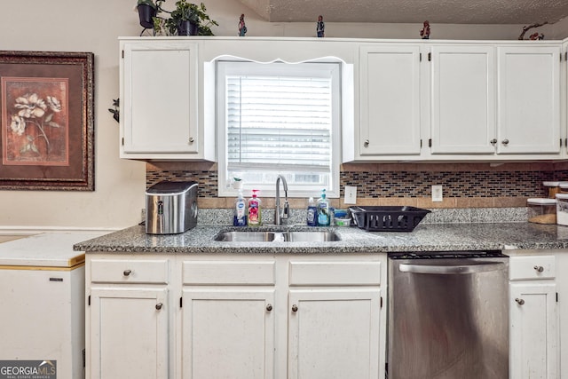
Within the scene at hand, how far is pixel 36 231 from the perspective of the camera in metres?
2.22

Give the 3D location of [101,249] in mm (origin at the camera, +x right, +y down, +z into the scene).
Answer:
(-857, 283, 1471)

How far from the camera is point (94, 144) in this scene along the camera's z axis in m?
2.22

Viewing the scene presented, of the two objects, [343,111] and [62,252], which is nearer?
[62,252]

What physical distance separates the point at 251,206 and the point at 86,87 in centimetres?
144

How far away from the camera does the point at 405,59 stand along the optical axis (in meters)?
1.89

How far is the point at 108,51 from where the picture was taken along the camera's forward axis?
222 centimetres

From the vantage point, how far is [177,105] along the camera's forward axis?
1.86 meters

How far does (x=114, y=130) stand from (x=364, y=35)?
6.25 ft

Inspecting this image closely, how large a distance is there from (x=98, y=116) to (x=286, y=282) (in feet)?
5.87

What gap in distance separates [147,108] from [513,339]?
2306 mm

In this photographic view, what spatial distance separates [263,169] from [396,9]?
1.38 m

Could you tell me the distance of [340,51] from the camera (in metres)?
1.90

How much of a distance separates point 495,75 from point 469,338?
1.52m

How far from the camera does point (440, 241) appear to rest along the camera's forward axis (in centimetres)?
156

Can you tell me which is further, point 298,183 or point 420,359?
point 298,183

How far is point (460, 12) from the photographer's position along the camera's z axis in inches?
82.7

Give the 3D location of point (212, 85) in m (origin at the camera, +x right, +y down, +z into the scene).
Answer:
(-0.47, -0.69, 2.08)

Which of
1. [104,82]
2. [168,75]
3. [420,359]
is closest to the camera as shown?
[420,359]

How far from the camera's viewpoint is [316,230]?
2021 millimetres

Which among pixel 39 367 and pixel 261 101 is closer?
pixel 39 367

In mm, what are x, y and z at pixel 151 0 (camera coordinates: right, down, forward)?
(-846, -1205, 1995)

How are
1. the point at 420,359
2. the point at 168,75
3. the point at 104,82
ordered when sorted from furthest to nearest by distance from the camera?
the point at 104,82 > the point at 168,75 > the point at 420,359
